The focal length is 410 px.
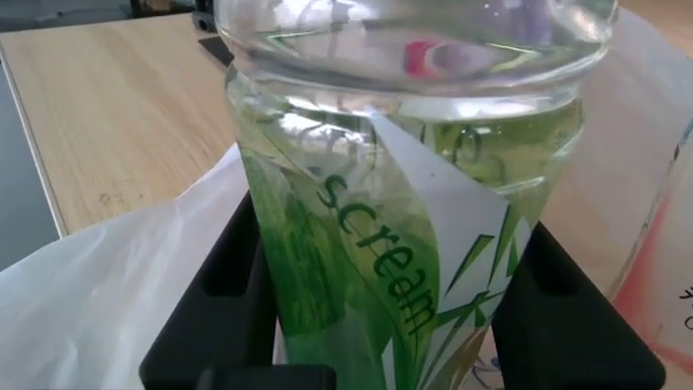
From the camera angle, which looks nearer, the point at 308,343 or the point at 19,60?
the point at 308,343

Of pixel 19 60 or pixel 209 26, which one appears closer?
pixel 19 60

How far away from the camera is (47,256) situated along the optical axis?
0.442 ft

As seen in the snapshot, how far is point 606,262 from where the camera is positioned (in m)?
0.190

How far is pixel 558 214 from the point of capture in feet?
0.631

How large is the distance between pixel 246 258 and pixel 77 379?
94 millimetres

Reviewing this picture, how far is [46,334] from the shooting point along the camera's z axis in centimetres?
12.8

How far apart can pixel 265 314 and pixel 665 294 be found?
10.3 centimetres

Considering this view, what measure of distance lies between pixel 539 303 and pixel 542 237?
20mm

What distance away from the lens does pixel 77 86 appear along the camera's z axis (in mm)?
415

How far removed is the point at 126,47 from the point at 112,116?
0.183m

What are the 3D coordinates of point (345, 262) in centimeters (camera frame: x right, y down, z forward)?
(0.0, 1.2, 7.2)

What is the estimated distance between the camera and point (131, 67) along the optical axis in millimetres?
457

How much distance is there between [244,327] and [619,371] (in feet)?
0.204

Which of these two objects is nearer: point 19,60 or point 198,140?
point 198,140

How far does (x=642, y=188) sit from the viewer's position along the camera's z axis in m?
0.165

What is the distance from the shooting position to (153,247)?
0.164 metres

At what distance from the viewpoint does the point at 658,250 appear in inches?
4.24

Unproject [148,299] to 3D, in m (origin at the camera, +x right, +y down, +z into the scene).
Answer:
(-0.078, 0.041, 0.160)

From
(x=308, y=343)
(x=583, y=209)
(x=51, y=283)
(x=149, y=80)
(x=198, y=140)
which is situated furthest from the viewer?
(x=149, y=80)

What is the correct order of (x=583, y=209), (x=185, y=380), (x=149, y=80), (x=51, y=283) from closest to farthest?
1. (x=185, y=380)
2. (x=51, y=283)
3. (x=583, y=209)
4. (x=149, y=80)

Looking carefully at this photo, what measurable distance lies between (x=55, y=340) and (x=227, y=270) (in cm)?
8.5

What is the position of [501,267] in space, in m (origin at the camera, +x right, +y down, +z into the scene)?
(0.028, 0.013, 0.075)
